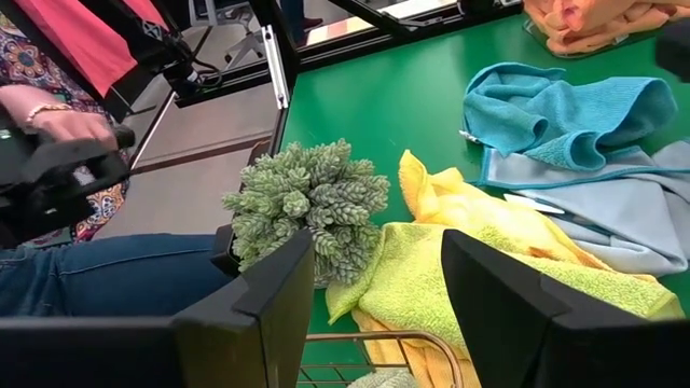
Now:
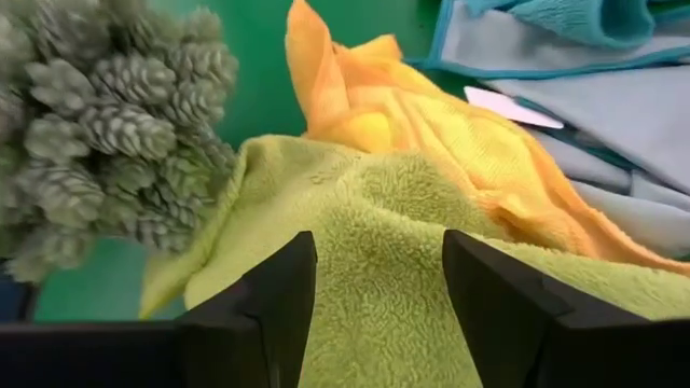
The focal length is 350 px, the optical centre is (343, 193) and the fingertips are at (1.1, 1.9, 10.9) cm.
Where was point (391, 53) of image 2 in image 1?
[457, 177]
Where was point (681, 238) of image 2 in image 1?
[641, 267]
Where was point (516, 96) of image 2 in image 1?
[535, 198]
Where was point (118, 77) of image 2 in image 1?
[344, 190]
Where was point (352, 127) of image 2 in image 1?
[444, 215]
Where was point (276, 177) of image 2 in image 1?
[402, 243]
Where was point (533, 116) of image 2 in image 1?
[546, 208]
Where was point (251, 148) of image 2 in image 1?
[388, 228]
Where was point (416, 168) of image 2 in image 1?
[485, 228]
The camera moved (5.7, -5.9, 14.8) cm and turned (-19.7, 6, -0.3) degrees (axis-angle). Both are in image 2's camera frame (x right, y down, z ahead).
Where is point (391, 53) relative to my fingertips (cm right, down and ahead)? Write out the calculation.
In image 1: (457, 177)
Lens distortion: small
Without the rotation = (457, 177) rotated by (19.7, -6, 0.3) degrees = (425, 52)
Disparity in x = 425 - 391 = 34 px
Pixels from centre = 425 - 343 = 82 px
Depth = (focal length · move right - pixels from centre · move ahead) / disparity = (350 · 5.7 - 82 · 14.8) / 34 = (1995 - 1213.6) / 34 = 781.4 / 34 = 23.0 cm
Right of the camera = (x - centre x) · depth / focal length = (391 - 343) · 23.0 / 350 = 3.2 cm
Down from the camera = (y - centre y) · depth / focal length = (53 - 193) · 23.0 / 350 = -9.2 cm
From the fingertips = (right, down, depth) - fingertips = (3.2, -9.2, 23.0) - (1.1, 1.9, 10.9) = (2.1, -11.1, 12.1) cm
Would the fingertips close on that exact spot? no
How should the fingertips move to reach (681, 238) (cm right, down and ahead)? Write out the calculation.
In image 1: (641, 267)
Lens distortion: small
Without the rotation = (641, 267) rotated by (19.7, -6, 0.3) degrees = (580, 146)
Disparity in x = 580 - 681 = -101 px
Pixels from centre = 580 - 343 = 237 px
Depth = (focal length · move right - pixels from centre · move ahead) / disparity = (350 · 5.7 - 237 · 14.8) / (-101) = (1995 - 3507.6) / (-101) = -1512.6 / (-101) = 15.0 cm
Right of the camera ≈ 14.7 cm
Down from the camera ≈ 2.0 cm
From the fingertips = (right, down, depth) - fingertips = (14.7, 2.0, 15.0) - (1.1, 1.9, 10.9) = (13.6, 0.1, 4.1) cm
Would the fingertips close on that exact spot? no
